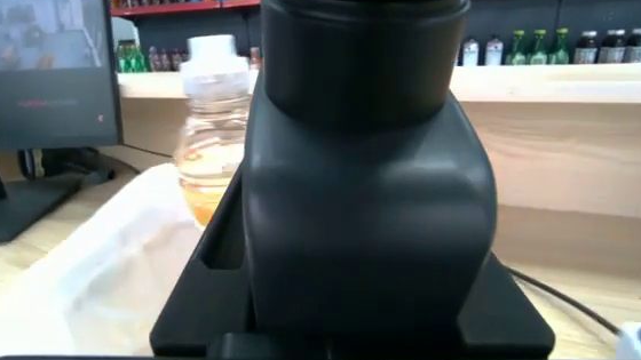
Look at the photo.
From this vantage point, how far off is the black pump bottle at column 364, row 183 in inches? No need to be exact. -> 2 in
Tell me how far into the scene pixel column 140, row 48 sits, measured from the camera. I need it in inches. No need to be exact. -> 84 in
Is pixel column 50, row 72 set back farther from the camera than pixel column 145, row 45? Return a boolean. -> false
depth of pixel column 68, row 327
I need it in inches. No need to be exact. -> 8 in
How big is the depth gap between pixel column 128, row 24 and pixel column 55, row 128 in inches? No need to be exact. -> 62 in
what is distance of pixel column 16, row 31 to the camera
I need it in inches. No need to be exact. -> 18 in
